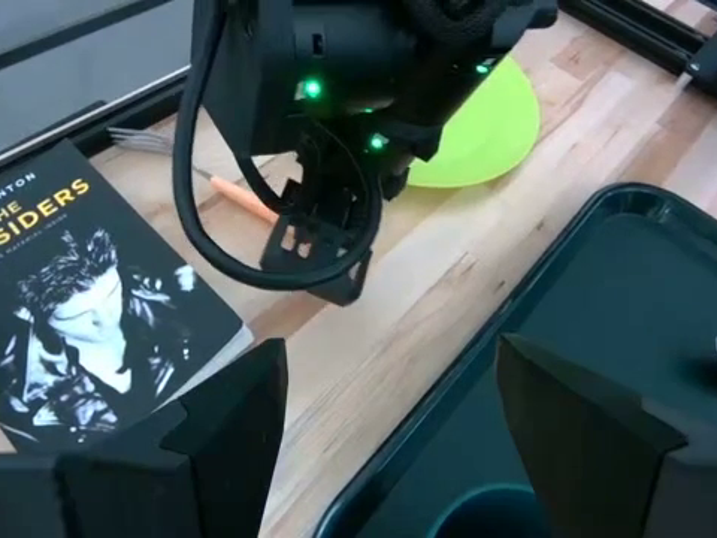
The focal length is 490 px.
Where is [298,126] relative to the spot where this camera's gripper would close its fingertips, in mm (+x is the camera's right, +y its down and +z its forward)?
(-31, -75, 77)

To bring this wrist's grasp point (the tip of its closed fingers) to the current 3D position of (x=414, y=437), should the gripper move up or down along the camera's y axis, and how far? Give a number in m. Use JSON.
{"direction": "down", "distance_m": 0.086}

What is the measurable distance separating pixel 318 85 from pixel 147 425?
0.424 ft

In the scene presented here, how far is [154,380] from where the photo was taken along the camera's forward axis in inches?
11.53

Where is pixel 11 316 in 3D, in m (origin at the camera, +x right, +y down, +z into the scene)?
(-0.225, 0.030, 0.304)

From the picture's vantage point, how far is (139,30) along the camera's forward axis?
2.04 m

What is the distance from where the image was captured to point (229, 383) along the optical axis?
8.0 centimetres

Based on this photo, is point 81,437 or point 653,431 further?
point 81,437

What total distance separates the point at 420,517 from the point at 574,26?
0.62 metres

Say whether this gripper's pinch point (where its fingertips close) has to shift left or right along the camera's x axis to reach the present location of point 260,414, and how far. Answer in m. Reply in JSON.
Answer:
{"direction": "left", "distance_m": 0.024}

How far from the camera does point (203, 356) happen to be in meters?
0.30

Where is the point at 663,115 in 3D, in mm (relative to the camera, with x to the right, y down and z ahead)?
(343, -172, 549)

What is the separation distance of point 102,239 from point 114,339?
76 mm

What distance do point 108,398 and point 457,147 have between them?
360 mm

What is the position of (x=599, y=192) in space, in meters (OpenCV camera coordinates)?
(0.217, -0.069, 0.440)

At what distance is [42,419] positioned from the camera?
0.913 feet

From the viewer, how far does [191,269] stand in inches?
12.69

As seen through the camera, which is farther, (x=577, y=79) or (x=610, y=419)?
(x=577, y=79)

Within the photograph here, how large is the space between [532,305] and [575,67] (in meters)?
0.35

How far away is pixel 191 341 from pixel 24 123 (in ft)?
6.01

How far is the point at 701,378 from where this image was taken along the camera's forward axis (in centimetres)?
37.1

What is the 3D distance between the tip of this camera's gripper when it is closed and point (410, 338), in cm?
24.8

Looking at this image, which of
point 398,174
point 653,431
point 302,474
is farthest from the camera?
point 302,474

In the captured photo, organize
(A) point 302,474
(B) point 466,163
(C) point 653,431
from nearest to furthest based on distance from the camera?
(C) point 653,431, (A) point 302,474, (B) point 466,163

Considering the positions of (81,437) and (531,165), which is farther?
(531,165)

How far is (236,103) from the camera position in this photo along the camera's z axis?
0.18m

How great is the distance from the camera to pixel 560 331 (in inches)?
14.80
